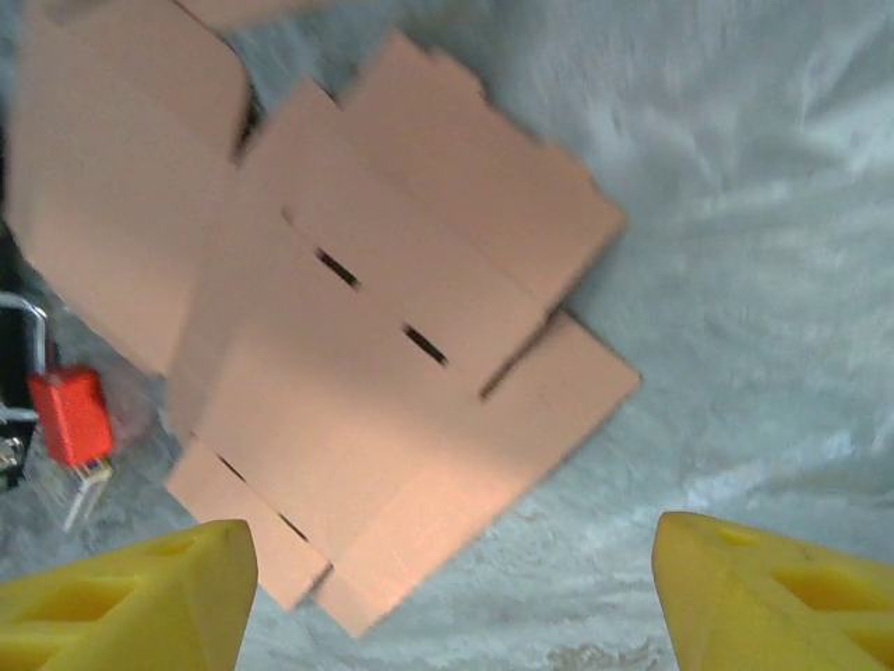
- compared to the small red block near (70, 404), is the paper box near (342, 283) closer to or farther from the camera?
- closer
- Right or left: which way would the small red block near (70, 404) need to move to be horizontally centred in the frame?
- right
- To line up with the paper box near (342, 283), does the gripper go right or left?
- left
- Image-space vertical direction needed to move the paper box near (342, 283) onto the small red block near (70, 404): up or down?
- down
